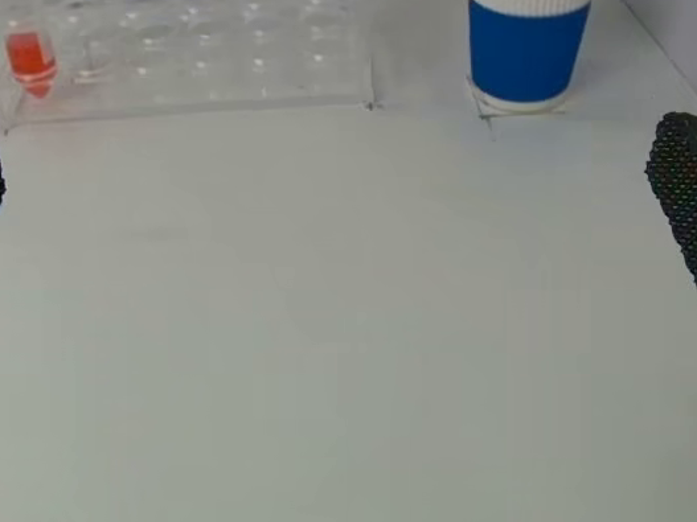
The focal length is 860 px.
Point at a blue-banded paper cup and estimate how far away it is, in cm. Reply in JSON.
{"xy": [525, 9], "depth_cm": 46.7}
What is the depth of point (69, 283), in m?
0.43
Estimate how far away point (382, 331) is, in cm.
38.8
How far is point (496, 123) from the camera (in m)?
0.51
